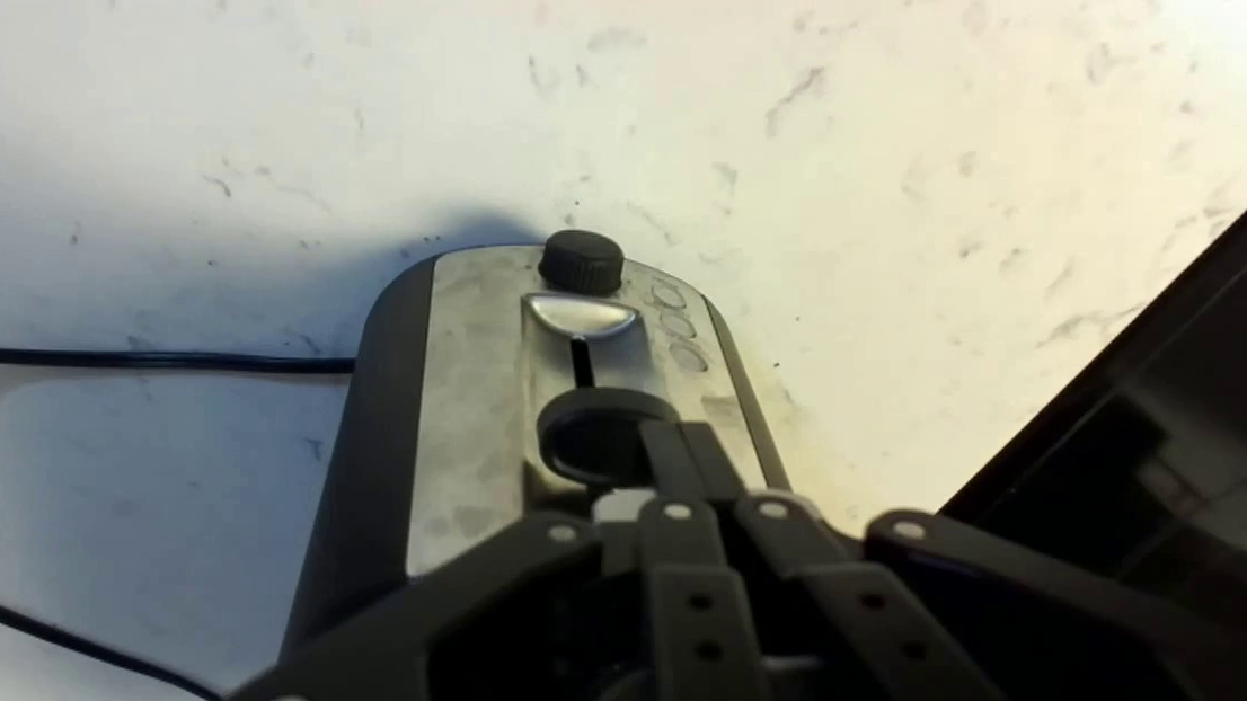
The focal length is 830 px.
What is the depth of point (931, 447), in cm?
37.9
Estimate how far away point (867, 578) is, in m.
0.10
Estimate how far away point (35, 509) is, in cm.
38.6
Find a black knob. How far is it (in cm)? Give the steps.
Position in the image: (581, 267)
Edges: (543, 254), (621, 270)
Size in the image = √((621 - 543)² + (270 - 254)²) = 80 px
Real size ≈ 2.6 cm
Depth = focal length · real size / size in the image = 830 · 2.6 / 80 = 27.0 cm
